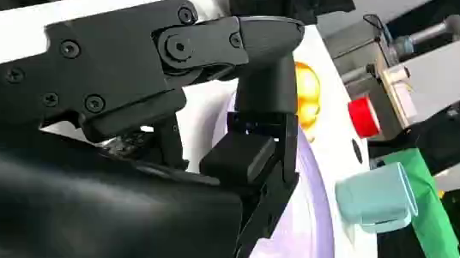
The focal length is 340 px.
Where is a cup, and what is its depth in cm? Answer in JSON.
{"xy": [379, 195], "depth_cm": 45.4}
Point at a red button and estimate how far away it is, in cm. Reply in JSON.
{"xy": [365, 116], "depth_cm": 74.3}
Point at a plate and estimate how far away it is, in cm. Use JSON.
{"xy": [311, 249], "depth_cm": 31.3}
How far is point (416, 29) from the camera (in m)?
2.203
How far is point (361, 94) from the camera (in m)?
1.770
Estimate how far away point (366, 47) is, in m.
1.813
